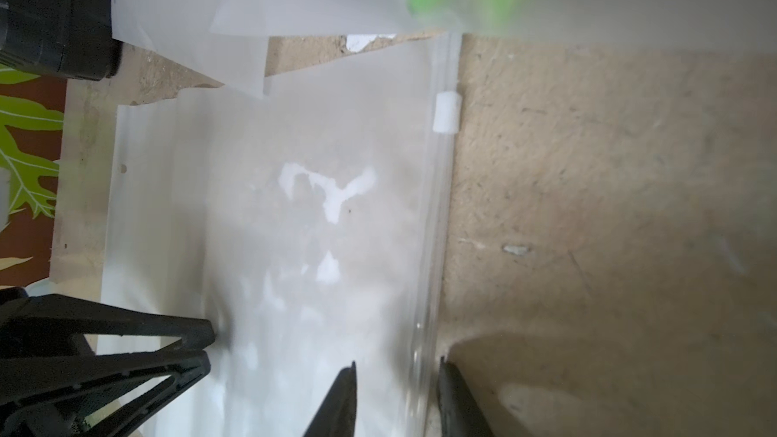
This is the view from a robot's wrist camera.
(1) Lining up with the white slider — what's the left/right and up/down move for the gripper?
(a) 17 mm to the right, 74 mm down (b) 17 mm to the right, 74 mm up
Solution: b
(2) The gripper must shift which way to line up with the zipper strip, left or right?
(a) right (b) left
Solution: a
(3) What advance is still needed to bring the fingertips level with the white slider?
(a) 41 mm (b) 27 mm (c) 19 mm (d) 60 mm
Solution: a
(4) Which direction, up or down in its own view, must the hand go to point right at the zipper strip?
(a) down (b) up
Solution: b
